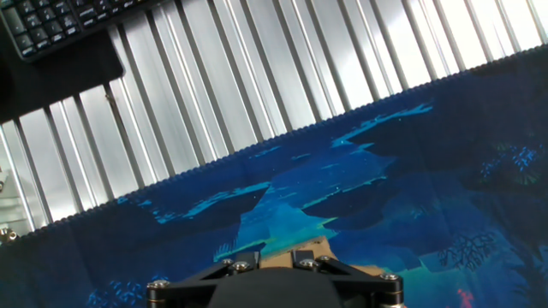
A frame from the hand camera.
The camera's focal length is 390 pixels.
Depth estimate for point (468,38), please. Maybe 513 mm.
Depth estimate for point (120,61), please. Maybe 495 mm.
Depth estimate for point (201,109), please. Maybe 495 mm.
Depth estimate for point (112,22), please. Maybe 486 mm.
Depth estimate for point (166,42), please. Maybe 498 mm.
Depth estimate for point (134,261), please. Maybe 479 mm.
